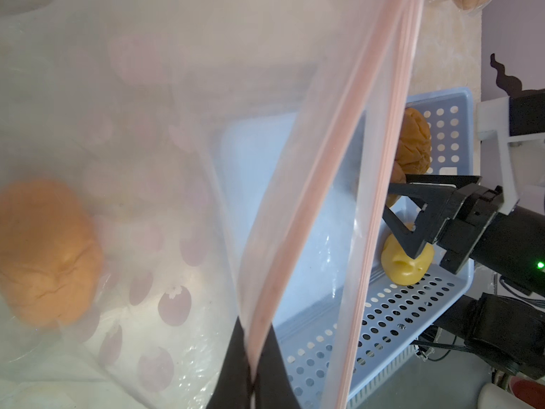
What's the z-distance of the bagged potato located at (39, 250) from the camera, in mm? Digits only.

142

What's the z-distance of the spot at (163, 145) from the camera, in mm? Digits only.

199

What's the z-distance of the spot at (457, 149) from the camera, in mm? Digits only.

332

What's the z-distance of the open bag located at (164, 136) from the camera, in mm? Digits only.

199

